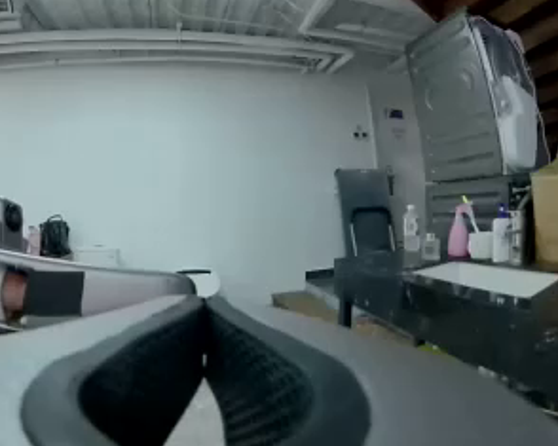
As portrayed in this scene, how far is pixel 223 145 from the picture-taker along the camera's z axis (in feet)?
8.590

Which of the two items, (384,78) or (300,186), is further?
(384,78)

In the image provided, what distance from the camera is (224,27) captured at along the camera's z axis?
2.388 meters

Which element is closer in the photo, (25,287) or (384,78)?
(25,287)

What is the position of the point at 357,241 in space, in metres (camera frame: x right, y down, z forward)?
(0.767, 0.194, 2.898)

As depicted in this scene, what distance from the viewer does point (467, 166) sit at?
138.4 centimetres

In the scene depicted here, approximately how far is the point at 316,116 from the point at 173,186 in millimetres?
1678

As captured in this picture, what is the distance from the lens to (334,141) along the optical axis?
3.071 m

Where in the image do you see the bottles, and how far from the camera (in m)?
(462, 228), 1.130 m

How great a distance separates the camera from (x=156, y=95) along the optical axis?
2.358 meters

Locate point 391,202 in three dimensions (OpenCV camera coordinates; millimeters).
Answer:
(1314, -208, 3376)

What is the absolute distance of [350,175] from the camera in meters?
3.000

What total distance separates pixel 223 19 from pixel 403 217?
295.8 cm

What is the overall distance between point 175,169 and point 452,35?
7.564 feet

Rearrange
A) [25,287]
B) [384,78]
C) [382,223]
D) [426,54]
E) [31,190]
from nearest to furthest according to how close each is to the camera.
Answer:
[25,287] < [426,54] < [31,190] < [382,223] < [384,78]

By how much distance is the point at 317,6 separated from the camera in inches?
74.50

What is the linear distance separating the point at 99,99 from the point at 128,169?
76.1cm

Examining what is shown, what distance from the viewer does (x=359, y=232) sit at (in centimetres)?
292.4
